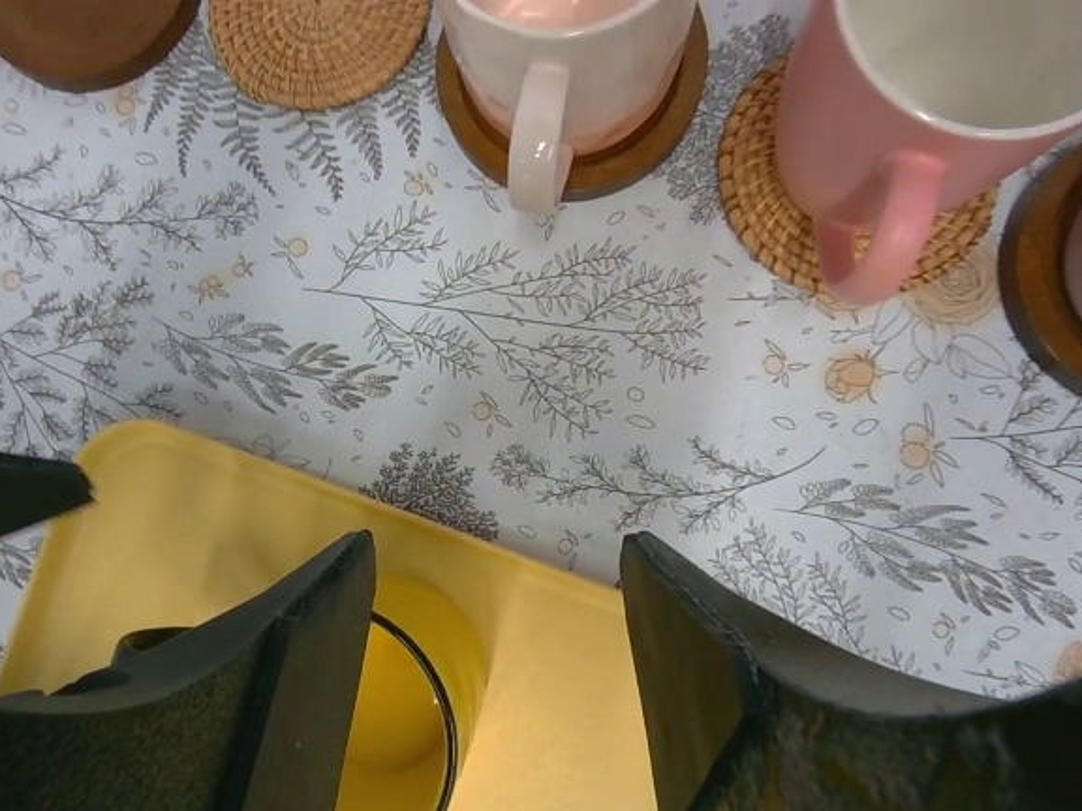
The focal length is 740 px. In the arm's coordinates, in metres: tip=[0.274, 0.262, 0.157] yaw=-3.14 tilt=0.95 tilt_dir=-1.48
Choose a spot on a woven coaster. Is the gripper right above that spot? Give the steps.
Woven coaster: pixel (303, 55)
Going straight down, the gripper lands at: (547, 531)
Offset right in the picture: about -0.102 m
Offset up in the picture: about 0.202 m
Picture right, in the arm's axes = (cos(yaw), sin(yaw)) = (cos(-3.14), sin(-3.14)) = (-1.000, -0.002)
Picture up, in the arm's axes = (-sin(yaw), cos(yaw)) = (0.002, -1.000)
Move = offset right * picture right + offset up * picture up = -0.102 * (-1.000, -0.002) + 0.202 * (0.002, -1.000) = (0.102, -0.202) m
New position = tip + move = (0.274, 0.262) + (0.102, -0.202) = (0.376, 0.060) m
Length of the move = sqrt(0.102^2 + (-0.202)^2) = 0.226 m
Lined up (within 0.02 m)? 0.226 >= 0.02, so no
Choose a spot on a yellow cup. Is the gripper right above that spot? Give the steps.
Yellow cup: pixel (395, 708)
Going straight down, the gripper lands at: (547, 531)
Offset right in the picture: about -0.060 m
Offset up in the picture: about -0.071 m
Picture right, in the arm's axes = (cos(yaw), sin(yaw)) = (cos(-3.14), sin(-3.14)) = (-1.000, -0.002)
Picture up, in the arm's axes = (-sin(yaw), cos(yaw)) = (0.002, -1.000)
Move = offset right * picture right + offset up * picture up = -0.060 * (-1.000, -0.002) + (-0.071) * (0.002, -1.000) = (0.060, 0.071) m
New position = tip + move = (0.274, 0.262) + (0.060, 0.071) = (0.334, 0.333) m
Length of the move = sqrt(0.060^2 + 0.071^2) = 0.093 m
Lined up (within 0.02 m)? 0.093 >= 0.02, so no
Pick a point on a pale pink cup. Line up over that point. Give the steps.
Pale pink cup: pixel (947, 79)
Going straight down, the gripper lands at: (547, 531)
Offset right in the picture: about 0.145 m
Offset up in the picture: about 0.160 m
Picture right, in the arm's axes = (cos(yaw), sin(yaw)) = (cos(-3.14), sin(-3.14)) = (-1.000, -0.002)
Picture up, in the arm's axes = (-sin(yaw), cos(yaw)) = (0.002, -1.000)
Move = offset right * picture right + offset up * picture up = 0.145 * (-1.000, -0.002) + 0.160 * (0.002, -1.000) = (-0.145, -0.160) m
New position = tip + move = (0.274, 0.262) + (-0.145, -0.160) = (0.129, 0.102) m
Length of the move = sqrt((-0.145)^2 + (-0.160)^2) = 0.216 m
Lined up before moving (within 0.02 m)? 0.216 >= 0.02, so no
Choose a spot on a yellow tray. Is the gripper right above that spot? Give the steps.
Yellow tray: pixel (196, 524)
Going straight down, the gripper lands at: (547, 531)
Offset right in the picture: about -0.148 m
Offset up in the picture: about 0.002 m
Picture right, in the arm's axes = (cos(yaw), sin(yaw)) = (cos(-3.14), sin(-3.14)) = (-1.000, -0.002)
Picture up, in the arm's axes = (-sin(yaw), cos(yaw)) = (0.002, -1.000)
Move = offset right * picture right + offset up * picture up = -0.148 * (-1.000, -0.002) + 0.002 * (0.002, -1.000) = (0.148, -0.002) m
New position = tip + move = (0.274, 0.262) + (0.148, -0.002) = (0.422, 0.260) m
Length of the move = sqrt(0.148^2 + (-0.002)^2) = 0.148 m
Lined up (within 0.02 m)? 0.148 >= 0.02, so no
